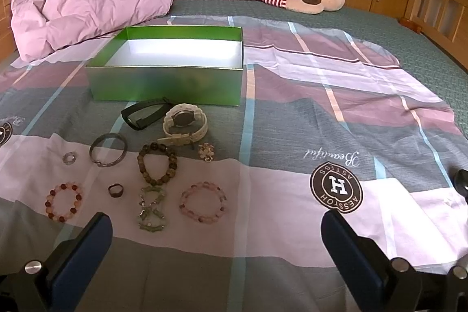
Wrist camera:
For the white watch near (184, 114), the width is 7 centimetres.
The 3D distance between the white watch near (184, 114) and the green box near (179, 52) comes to 24 centimetres.
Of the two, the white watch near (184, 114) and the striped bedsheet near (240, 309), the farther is the white watch.
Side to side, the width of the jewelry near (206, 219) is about 6 centimetres.
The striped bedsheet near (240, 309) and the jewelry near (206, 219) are 11 centimetres apart.
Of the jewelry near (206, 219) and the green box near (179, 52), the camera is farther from the green box.
